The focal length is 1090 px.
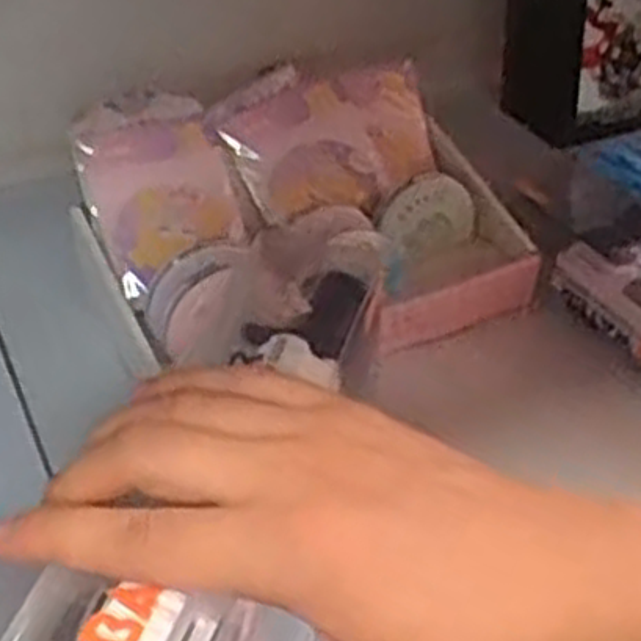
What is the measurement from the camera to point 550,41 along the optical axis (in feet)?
2.724

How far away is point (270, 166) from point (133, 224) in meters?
0.102

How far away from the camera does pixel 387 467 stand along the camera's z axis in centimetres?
33.5

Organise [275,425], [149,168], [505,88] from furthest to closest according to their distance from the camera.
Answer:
1. [505,88]
2. [149,168]
3. [275,425]

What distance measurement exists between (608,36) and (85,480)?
2.036ft

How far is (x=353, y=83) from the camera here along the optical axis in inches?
27.35

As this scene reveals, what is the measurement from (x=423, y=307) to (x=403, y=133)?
0.435 feet

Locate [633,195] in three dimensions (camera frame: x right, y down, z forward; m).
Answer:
(0.192, -0.077, 0.671)

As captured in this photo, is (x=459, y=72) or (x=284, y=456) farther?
(x=459, y=72)

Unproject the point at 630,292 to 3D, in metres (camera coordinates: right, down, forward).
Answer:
(0.169, -0.016, 0.599)

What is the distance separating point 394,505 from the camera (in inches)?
12.63

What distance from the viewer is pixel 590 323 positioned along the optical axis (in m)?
0.639

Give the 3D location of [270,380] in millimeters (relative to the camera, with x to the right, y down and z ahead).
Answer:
(-17, 20, 367)

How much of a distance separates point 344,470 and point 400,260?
0.314m

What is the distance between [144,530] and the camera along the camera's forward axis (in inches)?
12.26

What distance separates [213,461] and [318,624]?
57mm

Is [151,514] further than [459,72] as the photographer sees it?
No

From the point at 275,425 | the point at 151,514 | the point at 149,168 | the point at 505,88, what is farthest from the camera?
the point at 505,88

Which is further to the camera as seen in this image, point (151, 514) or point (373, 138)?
point (373, 138)

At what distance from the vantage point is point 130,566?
313 mm

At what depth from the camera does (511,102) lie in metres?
0.889

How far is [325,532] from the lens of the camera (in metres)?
0.310

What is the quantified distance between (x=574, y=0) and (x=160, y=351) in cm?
43.0
